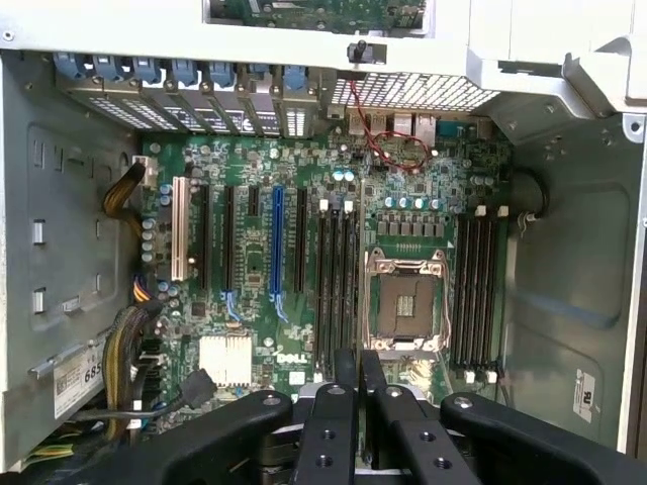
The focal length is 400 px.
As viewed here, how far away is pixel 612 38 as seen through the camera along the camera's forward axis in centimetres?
37.4

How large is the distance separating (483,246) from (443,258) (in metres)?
0.039

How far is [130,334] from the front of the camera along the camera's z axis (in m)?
0.268

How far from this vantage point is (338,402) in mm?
102

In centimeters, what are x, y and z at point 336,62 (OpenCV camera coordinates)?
(0.7, -9.0, 19.3)

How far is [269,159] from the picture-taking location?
343 mm

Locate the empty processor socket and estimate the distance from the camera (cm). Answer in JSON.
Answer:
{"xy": [404, 303], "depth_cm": 35.9}

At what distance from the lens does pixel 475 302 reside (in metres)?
0.364

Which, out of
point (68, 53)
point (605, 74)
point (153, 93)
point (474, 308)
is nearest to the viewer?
point (68, 53)

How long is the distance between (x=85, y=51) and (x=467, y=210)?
30.2 cm

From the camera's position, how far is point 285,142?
0.344 metres

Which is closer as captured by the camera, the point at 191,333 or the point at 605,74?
the point at 605,74

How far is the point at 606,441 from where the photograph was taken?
0.816 feet

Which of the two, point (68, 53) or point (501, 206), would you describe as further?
point (501, 206)

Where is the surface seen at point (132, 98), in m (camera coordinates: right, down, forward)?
(-0.116, -0.091, 0.242)

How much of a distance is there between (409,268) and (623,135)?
0.181 meters

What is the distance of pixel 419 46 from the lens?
0.195 metres

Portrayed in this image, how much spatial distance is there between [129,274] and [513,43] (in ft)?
1.332
